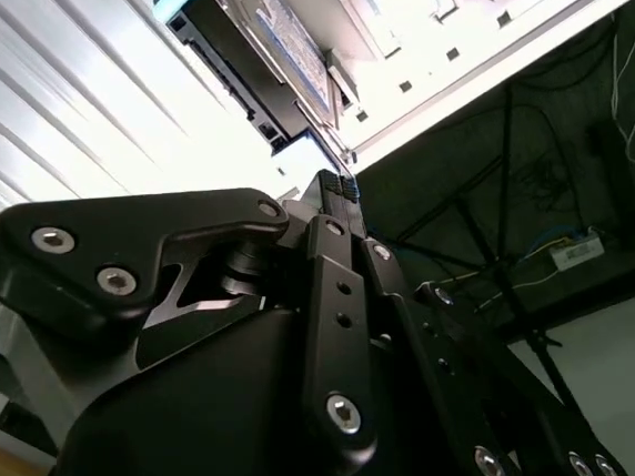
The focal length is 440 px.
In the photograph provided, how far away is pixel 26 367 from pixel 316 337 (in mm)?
48

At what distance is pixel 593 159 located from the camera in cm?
132.1

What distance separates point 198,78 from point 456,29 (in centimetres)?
19.2

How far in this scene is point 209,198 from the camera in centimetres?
10.4

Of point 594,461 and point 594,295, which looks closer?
point 594,461

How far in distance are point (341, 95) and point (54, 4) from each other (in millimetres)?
211

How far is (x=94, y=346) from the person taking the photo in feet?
0.226

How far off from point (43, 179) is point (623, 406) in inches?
68.43

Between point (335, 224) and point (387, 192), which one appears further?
point (387, 192)

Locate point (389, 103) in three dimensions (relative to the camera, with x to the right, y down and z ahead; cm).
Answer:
(5.6, -10.6, 34.6)

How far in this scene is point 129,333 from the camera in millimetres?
70

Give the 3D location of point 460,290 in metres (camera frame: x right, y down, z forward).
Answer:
(0.515, 0.188, 1.603)

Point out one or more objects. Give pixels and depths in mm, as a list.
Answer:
- disk [241,59]: 174 mm

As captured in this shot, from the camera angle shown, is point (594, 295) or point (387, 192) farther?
point (594, 295)

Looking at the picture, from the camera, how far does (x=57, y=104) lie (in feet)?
1.107

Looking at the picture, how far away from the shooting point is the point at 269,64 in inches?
6.95

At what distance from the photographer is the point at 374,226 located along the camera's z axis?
143.2 cm

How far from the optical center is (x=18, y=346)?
70 mm
